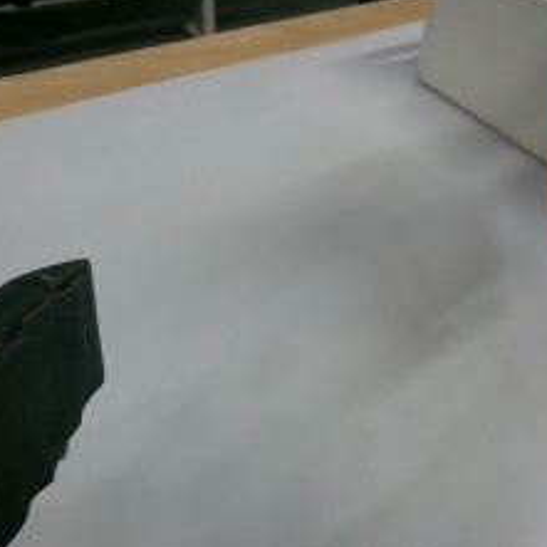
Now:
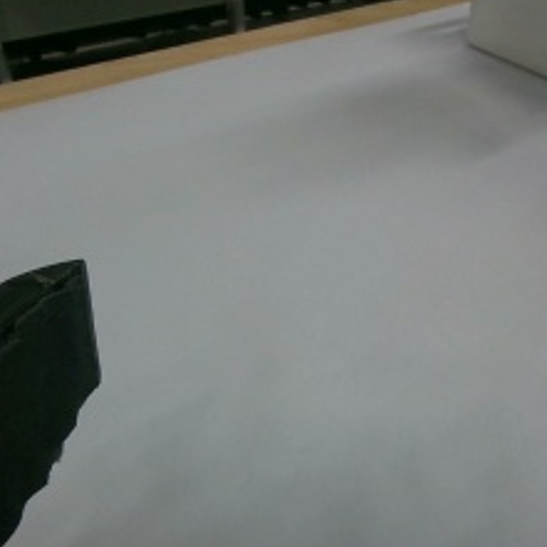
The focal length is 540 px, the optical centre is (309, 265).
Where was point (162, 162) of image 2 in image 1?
[49, 234]
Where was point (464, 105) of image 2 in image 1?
[402, 164]
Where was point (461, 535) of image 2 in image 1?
out of view
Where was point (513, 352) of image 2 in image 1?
[404, 526]
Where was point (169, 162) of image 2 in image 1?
[58, 235]
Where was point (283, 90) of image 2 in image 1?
[206, 134]
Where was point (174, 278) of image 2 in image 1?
hidden
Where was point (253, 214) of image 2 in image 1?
[142, 315]
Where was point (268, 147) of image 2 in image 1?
[175, 217]
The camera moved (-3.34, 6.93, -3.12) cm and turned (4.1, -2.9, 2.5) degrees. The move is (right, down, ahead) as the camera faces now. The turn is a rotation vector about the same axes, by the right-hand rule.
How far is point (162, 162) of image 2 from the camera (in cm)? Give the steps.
Same point in image 1: (49, 234)
Lens distortion: small
Without the rotation = (49, 234) rotated by (-4.1, 2.9, -2.5) degrees = (82, 283)
Parallax in y = 283 − 162 = 121 px
Pixels from centre = 283 − 265 = 18 px
Depth = (focal length × move down − pixels from centre × move ahead) ÷ parallax = (540 × 6.93 − 18 × (-3.12)) ÷ 121 = (3742.2 − (-56.16)) ÷ 121 = 3798.36 ÷ 121 = 31.4 cm
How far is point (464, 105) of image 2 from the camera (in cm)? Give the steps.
Same point in image 1: (402, 164)
Lens distortion: small
Without the rotation = (402, 164) rotated by (-4.1, 2.9, -2.5) degrees = (426, 198)
Parallax in y = 198 − 105 = 93 px
Pixels from centre = 198 − 265 = -67 px
Depth = (focal length × move down − pixels from centre × move ahead) ÷ parallax = (540 × 6.93 − (-67) × (-3.12)) ÷ 93 = (3742.2 − 209.04) ÷ 93 = 3533.16 ÷ 93 = 38.0 cm
